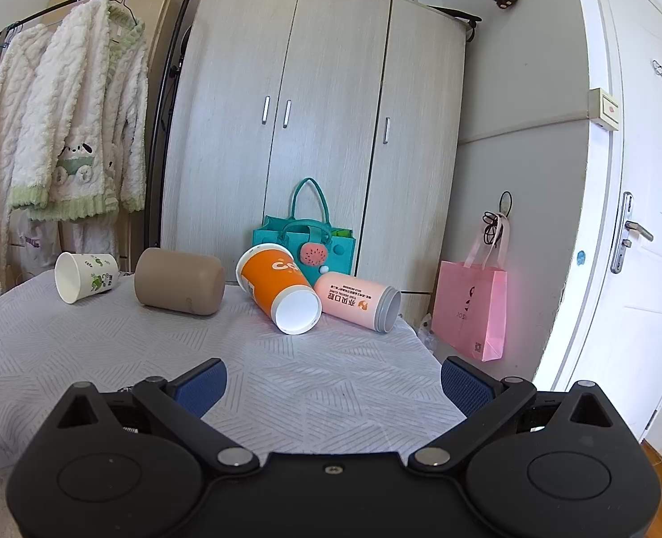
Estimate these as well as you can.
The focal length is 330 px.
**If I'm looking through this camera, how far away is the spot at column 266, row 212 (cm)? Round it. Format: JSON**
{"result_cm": 109}

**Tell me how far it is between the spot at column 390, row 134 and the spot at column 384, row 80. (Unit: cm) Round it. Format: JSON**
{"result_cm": 21}

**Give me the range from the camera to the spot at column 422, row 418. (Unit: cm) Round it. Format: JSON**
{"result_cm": 25}

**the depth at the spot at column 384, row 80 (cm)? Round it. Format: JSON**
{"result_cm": 106}

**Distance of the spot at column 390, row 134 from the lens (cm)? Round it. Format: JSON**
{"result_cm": 112}

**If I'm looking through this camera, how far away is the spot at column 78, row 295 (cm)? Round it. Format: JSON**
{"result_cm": 34}

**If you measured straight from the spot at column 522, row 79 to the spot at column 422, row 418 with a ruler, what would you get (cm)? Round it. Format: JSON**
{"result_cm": 106}

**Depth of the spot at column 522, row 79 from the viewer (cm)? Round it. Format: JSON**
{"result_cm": 80}

